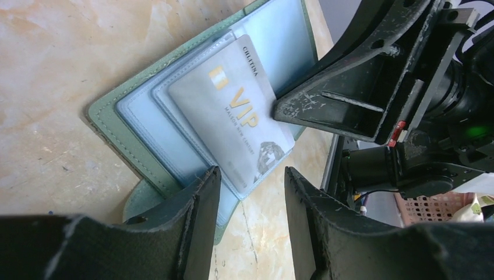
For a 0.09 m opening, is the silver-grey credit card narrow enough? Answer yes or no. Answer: Yes
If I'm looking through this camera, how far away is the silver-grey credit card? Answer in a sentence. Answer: The range from the camera to the silver-grey credit card is 0.146 m.
